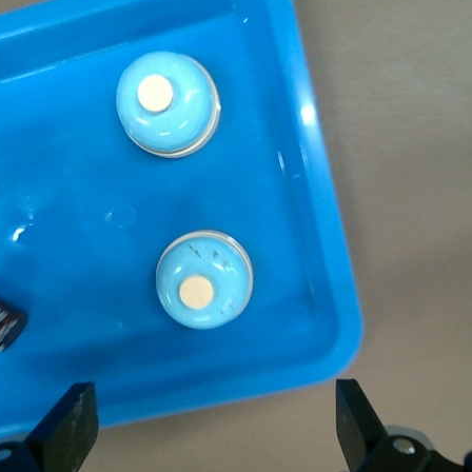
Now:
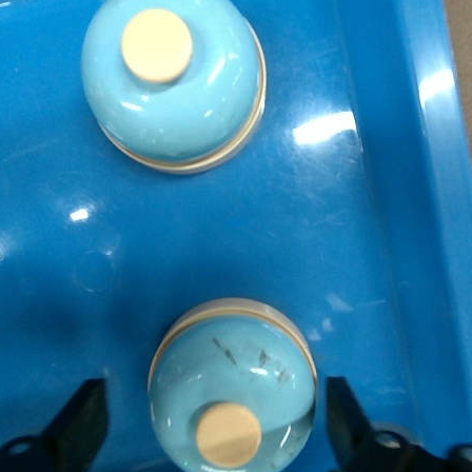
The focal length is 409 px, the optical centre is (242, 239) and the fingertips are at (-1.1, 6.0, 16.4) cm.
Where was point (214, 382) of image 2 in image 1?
[189, 266]
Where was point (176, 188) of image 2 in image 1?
[169, 165]
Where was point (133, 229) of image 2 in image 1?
[145, 189]
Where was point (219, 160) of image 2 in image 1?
[192, 150]
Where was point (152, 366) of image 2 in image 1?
[158, 265]
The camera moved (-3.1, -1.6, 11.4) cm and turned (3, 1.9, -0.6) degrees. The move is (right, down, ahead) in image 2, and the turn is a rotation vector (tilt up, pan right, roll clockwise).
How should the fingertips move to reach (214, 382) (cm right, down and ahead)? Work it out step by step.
In image 1: (189, 266)
Lens distortion: small
Without the rotation = (189, 266) rotated by (-3, -1.9, 0.6) degrees = (174, 287)
Shift in y = 287 - 382 = -95 px
Pixels from centre = 287 - 239 = 48 px
Depth = (focal length × move down - pixels from centre × move ahead) / shift = (409 × (-1.6) - 48 × 11.4) / (-95) = (-654.4 - 547.2) / (-95) = -1201.6 / (-95) = 12.6 cm
Right of the camera = (x - centre x) × depth / focal length = (214 - 242) × 12.6 / 409 = -0.9 cm
Down from the camera = (y - centre y) × depth / focal length = (382 - 239) × 12.6 / 409 = 4.4 cm
From the fingertips = (right, down, depth) - fingertips = (-0.9, 4.4, 12.6) - (-1.1, 6.0, 16.4) = (0.2, -1.6, -3.8) cm
Between the fingers? no
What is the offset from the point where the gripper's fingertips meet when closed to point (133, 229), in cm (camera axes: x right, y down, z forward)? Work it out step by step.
In image 1: (145, 189)
Lens distortion: small
Without the rotation = (145, 189) rotated by (-3, -1.9, 0.6) degrees = (132, 209)
Shift in y = 209 - 229 = -20 px
Pixels from centre = 209 - 239 = -30 px
Depth = (focal length × move down - pixels from centre × move ahead) / shift = (409 × (-1.6) - (-30) × 11.4) / (-20) = (-654.4 - (-342)) / (-20) = -312.4 / (-20) = 15.6 cm
Right of the camera = (x - centre x) × depth / focal length = (133 - 242) × 15.6 / 409 = -4.2 cm
Down from the camera = (y - centre y) × depth / focal length = (229 - 239) × 15.6 / 409 = -0.4 cm
From the fingertips = (right, down, depth) - fingertips = (-4.2, -0.4, 15.6) - (-1.1, 6.0, 16.4) = (-3.1, -6.4, -0.8) cm
Between the fingers? no
